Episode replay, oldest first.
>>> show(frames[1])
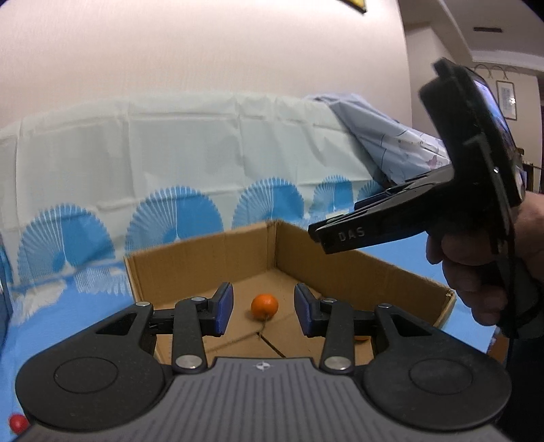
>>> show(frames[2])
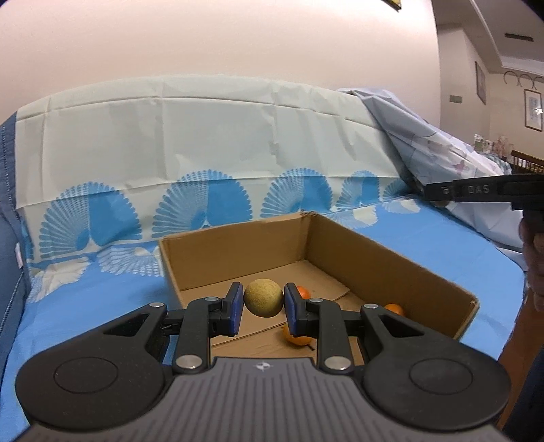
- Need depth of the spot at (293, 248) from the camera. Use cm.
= 48.7
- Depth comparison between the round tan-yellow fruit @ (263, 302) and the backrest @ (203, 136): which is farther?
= backrest
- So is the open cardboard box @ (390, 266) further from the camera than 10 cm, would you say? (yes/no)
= yes
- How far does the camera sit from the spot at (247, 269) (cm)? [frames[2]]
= 45.1
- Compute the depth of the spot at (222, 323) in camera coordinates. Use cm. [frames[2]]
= 9.9
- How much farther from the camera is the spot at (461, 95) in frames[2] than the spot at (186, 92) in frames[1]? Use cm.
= 137.9
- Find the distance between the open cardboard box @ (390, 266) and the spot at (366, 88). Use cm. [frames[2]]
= 102.9
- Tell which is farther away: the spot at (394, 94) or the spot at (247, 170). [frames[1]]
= spot at (394, 94)
